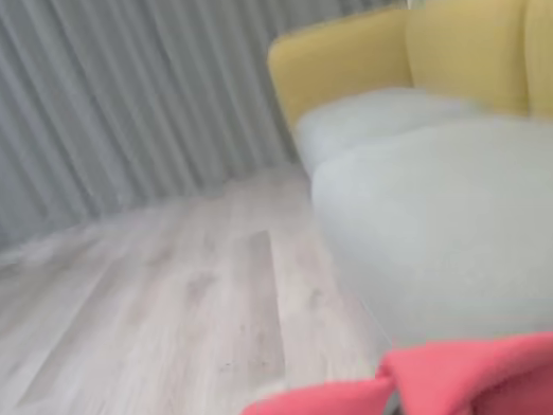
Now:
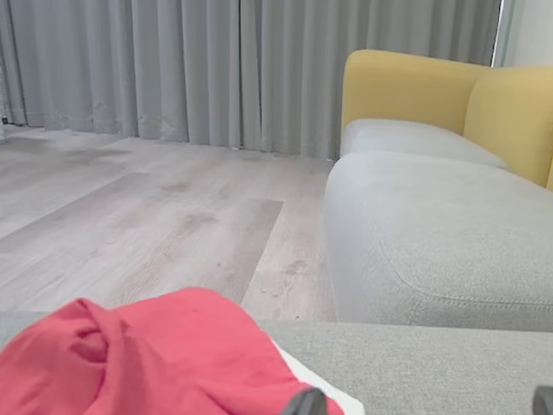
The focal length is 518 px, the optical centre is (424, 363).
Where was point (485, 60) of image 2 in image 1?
out of view
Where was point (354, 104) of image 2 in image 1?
[293, 99]
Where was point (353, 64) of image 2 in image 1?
[275, 59]
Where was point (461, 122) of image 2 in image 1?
[406, 72]
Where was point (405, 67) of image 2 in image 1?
[327, 40]
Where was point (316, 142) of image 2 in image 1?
[268, 150]
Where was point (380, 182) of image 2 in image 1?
[380, 191]
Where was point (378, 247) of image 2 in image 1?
[428, 279]
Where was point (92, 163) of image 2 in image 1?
[73, 265]
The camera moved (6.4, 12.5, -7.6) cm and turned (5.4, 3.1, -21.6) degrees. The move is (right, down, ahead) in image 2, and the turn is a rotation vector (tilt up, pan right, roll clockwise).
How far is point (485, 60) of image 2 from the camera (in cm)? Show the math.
Same point in image 1: out of view, so can't triangulate
Depth ~ 339.7 cm
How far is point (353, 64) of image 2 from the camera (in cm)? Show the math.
Same point in image 1: (275, 59)
Lens distortion: too large to triangulate
Depth ~ 264.0 cm
